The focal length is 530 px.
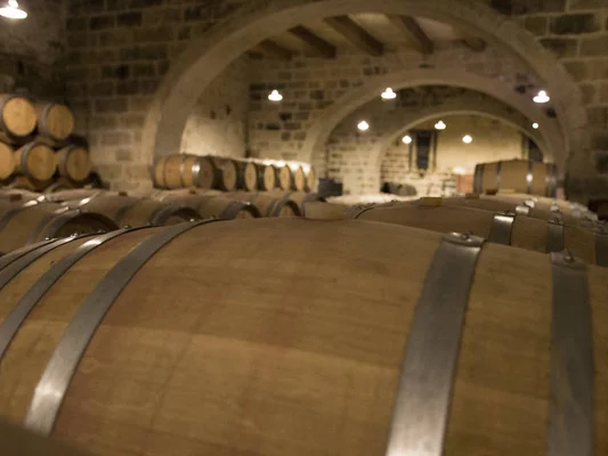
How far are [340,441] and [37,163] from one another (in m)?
7.82

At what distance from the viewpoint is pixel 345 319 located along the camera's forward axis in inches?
41.5

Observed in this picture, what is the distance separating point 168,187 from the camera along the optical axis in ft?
26.2

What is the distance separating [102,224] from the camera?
3.53 m

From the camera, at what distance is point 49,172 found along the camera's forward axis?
7863 millimetres

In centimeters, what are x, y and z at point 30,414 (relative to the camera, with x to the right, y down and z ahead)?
(-55, 38, 108)

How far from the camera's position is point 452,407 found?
87 centimetres

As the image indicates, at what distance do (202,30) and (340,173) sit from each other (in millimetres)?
9516

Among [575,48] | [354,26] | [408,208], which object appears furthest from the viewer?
[354,26]

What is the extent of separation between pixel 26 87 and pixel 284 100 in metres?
5.98

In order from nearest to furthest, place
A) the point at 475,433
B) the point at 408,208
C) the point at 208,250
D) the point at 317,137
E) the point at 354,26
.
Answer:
1. the point at 475,433
2. the point at 208,250
3. the point at 408,208
4. the point at 354,26
5. the point at 317,137

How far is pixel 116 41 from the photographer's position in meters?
8.39

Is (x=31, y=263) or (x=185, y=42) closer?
(x=31, y=263)

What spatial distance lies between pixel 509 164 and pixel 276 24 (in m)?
3.66

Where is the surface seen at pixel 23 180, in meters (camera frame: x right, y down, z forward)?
(-3.92, -0.66, 7.48)

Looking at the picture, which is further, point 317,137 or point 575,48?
point 317,137

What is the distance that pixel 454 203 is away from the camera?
350 cm

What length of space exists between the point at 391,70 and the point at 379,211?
30.5ft

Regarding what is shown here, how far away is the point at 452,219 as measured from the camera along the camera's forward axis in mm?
2581

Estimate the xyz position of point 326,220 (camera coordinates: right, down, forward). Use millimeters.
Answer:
(66, -21, 1510)

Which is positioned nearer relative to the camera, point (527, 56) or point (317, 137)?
point (527, 56)

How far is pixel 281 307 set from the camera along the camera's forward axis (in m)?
1.11

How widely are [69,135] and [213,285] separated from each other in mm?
8046
